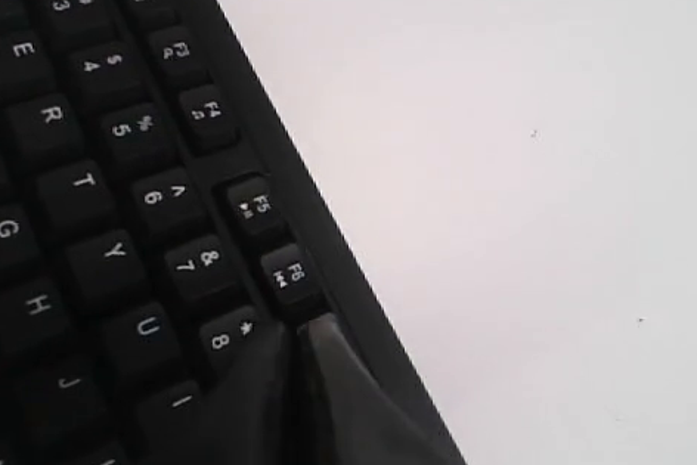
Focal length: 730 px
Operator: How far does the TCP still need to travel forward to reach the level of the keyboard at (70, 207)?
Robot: The fingertips would draw level with the keyboard after a forward move of 2.3 inches.
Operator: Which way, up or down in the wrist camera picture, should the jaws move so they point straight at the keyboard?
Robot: Pointing the TCP at the keyboard means moving it in the image up.
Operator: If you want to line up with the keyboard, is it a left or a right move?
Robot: Relative to the gripper, the keyboard is on the left.
